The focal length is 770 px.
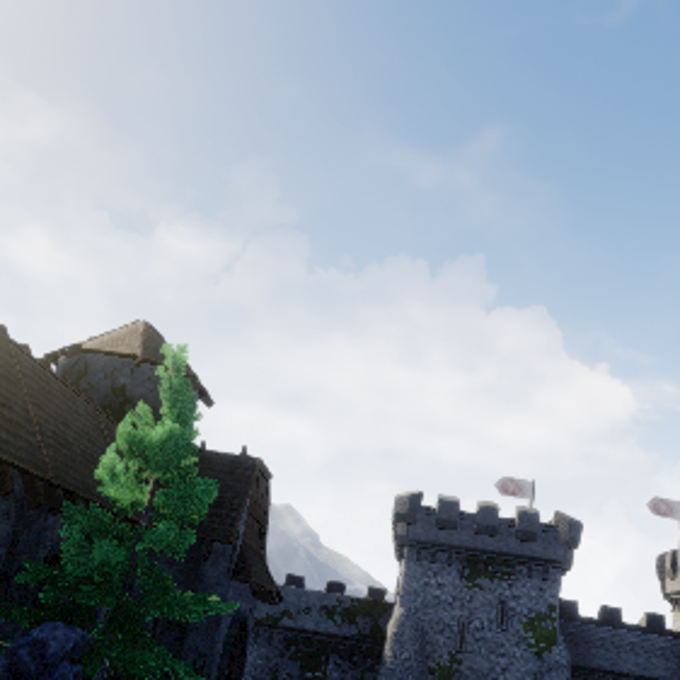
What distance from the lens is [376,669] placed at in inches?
1966

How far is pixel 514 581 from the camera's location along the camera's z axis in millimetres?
48490

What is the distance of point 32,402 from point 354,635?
123 ft

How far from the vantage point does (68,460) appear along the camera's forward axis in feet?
62.1

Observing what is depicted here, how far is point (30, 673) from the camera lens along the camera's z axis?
13.2 metres

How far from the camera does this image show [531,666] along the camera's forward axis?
153ft

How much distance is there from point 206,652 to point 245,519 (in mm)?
4371

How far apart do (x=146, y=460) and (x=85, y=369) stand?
11890 mm

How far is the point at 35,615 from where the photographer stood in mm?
15613

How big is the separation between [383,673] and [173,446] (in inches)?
1393

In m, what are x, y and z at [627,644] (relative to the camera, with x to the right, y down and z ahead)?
(18.40, 19.63, 49.37)

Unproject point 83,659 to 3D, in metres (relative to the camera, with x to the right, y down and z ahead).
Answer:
(-4.61, 5.74, 13.79)

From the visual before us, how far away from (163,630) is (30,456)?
10433 mm

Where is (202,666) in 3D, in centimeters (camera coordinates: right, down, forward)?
(-426, 1008, 2367)

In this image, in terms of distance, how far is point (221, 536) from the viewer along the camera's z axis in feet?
81.5

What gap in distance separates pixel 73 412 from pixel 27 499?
5.21 meters

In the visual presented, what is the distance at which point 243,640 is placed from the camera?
92.3 feet

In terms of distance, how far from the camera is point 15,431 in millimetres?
16183
